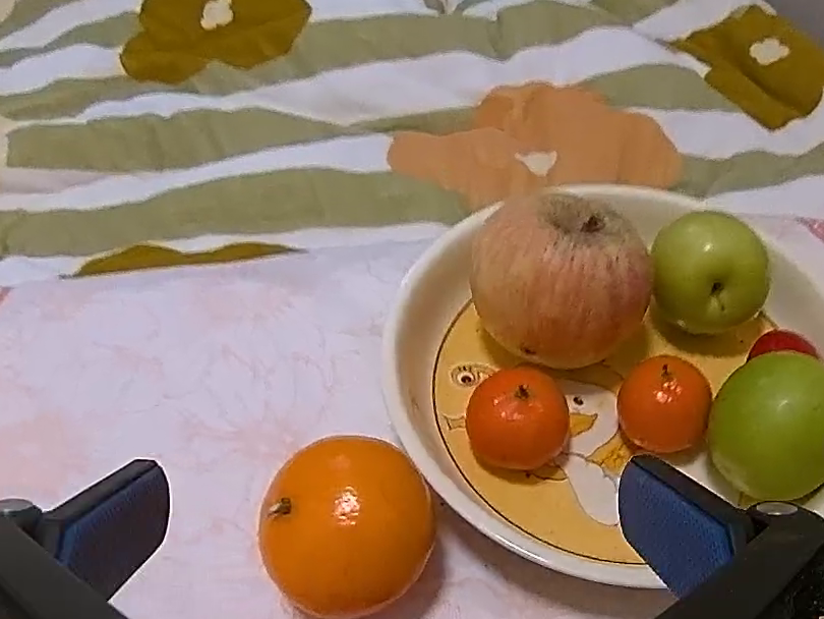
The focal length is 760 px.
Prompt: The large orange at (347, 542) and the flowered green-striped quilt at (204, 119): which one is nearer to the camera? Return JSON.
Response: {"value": "large orange"}

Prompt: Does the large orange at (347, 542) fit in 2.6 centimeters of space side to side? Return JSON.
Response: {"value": false}

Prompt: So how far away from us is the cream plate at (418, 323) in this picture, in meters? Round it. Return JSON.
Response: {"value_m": 0.31}

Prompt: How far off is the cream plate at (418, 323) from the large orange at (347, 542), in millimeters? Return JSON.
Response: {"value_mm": 113}

